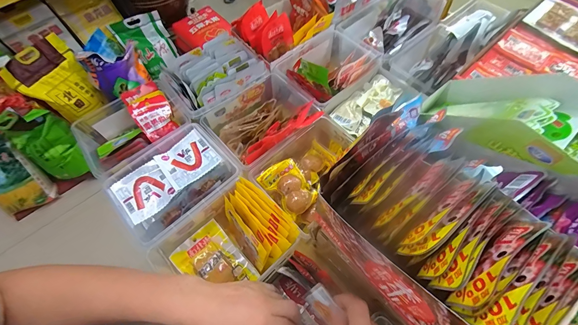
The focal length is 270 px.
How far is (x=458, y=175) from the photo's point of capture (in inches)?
10.13

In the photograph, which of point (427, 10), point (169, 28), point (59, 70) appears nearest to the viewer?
point (427, 10)

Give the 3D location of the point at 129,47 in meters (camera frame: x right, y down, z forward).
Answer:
(-0.760, -0.548, 1.273)

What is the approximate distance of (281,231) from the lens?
406mm

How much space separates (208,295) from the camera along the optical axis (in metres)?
0.320

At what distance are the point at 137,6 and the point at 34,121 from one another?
763mm

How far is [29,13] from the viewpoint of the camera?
1365mm

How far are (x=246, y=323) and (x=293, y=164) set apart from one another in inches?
10.73

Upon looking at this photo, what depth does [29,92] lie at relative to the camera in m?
1.344

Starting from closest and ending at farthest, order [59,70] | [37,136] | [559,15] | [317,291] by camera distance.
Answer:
[317,291]
[559,15]
[37,136]
[59,70]

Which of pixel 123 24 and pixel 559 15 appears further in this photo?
pixel 123 24

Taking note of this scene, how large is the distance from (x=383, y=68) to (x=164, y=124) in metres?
0.478

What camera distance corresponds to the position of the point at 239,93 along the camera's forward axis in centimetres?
56.4

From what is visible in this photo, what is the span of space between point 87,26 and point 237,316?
1869 mm

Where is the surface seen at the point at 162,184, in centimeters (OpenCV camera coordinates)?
(-22.4, 4.0, 47.3)

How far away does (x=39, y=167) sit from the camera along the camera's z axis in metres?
1.355

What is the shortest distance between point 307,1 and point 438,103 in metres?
0.423

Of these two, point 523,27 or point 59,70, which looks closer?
point 523,27

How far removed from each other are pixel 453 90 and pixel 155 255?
52.3 cm

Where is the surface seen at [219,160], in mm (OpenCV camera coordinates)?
(-128, -3, 490)

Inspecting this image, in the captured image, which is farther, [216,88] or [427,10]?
[427,10]

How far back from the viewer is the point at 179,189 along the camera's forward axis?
46.1 cm

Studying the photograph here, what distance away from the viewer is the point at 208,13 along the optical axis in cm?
155.8
